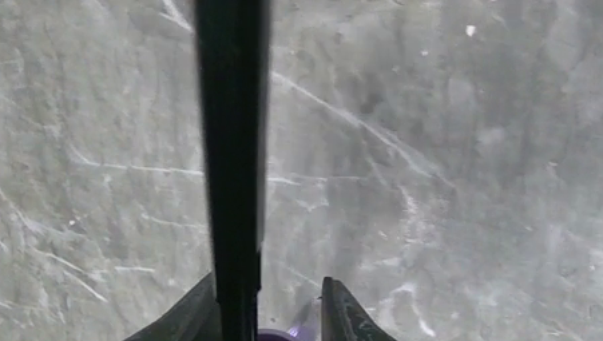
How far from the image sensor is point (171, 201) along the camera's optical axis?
0.236 m

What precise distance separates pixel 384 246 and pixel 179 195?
0.084 metres

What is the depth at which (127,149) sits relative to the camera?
0.235 metres

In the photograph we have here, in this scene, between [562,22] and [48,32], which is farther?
[48,32]

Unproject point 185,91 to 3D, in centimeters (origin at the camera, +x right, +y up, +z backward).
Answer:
(-4.4, 2.9, -22.0)

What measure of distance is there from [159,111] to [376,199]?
0.294ft

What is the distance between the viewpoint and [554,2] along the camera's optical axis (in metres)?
0.176

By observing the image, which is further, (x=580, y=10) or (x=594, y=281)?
(x=594, y=281)

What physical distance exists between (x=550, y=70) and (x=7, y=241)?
0.794 feet

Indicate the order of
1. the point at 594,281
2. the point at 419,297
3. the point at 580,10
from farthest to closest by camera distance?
the point at 419,297 > the point at 594,281 > the point at 580,10

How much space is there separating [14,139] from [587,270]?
23.4 cm

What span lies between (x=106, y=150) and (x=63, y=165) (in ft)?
0.078

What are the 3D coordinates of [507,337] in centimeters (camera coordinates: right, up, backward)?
(7.7, -6.2, -21.0)

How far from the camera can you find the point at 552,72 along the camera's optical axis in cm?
18.1

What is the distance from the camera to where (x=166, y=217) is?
23.9cm

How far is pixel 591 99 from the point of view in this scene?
0.180 metres

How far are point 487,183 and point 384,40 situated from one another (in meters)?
0.059

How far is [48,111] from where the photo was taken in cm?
24.1

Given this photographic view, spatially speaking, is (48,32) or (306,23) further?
(48,32)

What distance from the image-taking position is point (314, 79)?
204 millimetres

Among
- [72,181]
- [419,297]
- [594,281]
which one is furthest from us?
[72,181]

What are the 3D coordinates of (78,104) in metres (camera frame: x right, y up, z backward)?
(-0.090, 0.026, -0.236)

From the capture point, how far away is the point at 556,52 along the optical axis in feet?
0.587
